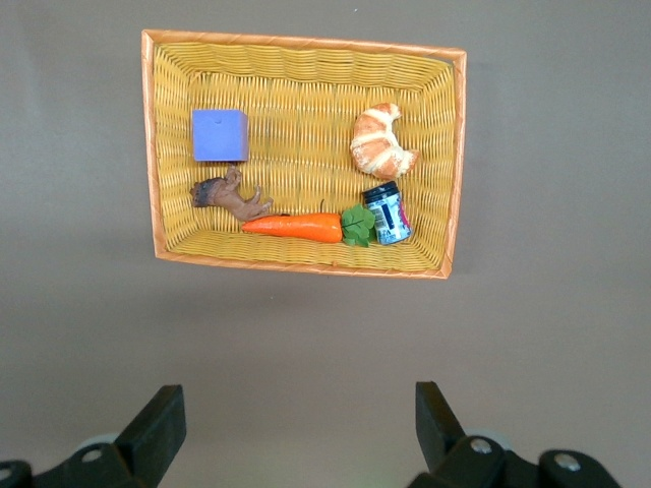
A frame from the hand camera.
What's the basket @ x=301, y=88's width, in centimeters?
39.5
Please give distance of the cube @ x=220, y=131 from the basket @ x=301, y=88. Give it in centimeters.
13.0
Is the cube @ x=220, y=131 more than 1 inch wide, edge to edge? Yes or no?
yes
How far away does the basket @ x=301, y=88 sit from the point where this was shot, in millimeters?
537
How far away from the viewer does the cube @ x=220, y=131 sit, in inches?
19.4
